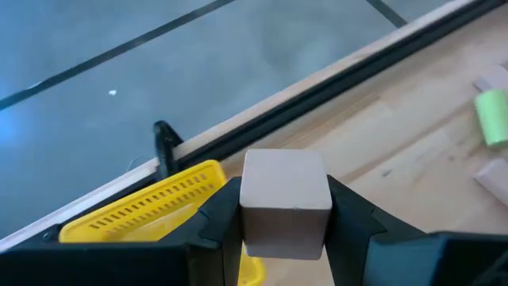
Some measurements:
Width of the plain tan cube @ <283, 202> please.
It measures about 29 mm.
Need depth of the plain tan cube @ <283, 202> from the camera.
80 mm or so.
